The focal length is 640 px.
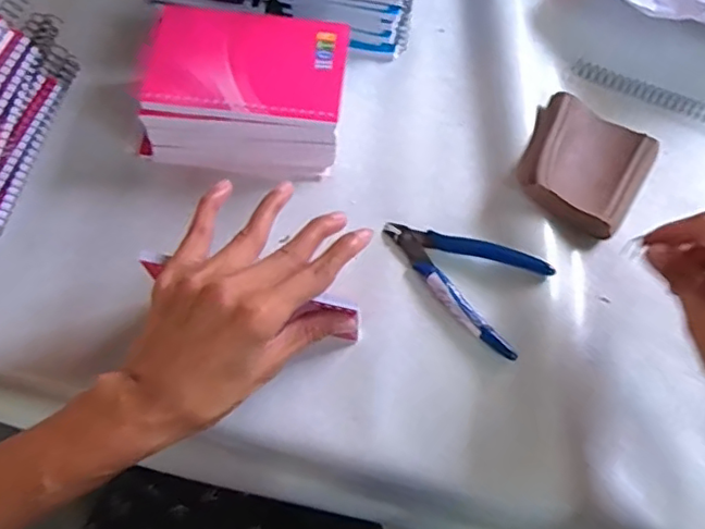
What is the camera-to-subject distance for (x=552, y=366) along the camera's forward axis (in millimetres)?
423

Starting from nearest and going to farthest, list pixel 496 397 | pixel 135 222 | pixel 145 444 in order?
pixel 145 444 < pixel 496 397 < pixel 135 222

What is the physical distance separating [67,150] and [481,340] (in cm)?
33.6

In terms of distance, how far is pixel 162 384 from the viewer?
331mm

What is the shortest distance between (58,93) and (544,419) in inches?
16.74

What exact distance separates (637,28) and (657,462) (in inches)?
13.73

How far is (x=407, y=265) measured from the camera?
0.45 m

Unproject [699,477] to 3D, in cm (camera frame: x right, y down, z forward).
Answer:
(22.5, 13.8, 40.6)

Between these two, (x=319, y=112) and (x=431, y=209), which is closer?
(x=319, y=112)

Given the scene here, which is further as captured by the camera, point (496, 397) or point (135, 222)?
point (135, 222)

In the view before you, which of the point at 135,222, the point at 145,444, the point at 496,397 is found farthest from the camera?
the point at 135,222

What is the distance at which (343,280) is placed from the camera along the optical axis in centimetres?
45.5

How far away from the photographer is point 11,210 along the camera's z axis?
18.52 inches

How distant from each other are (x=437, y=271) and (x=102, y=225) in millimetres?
241

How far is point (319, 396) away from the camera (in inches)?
16.84

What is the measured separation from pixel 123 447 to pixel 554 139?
0.35 metres

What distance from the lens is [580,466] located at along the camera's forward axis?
403 millimetres

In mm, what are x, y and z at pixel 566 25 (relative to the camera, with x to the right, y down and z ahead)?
(176, -196, 519)

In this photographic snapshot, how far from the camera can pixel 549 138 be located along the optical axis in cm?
46.0

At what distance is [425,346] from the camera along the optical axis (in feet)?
1.42

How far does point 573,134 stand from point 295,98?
204 mm

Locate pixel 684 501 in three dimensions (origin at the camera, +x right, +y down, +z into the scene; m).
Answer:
(0.212, 0.151, 0.400)

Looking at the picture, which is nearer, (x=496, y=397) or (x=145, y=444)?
(x=145, y=444)
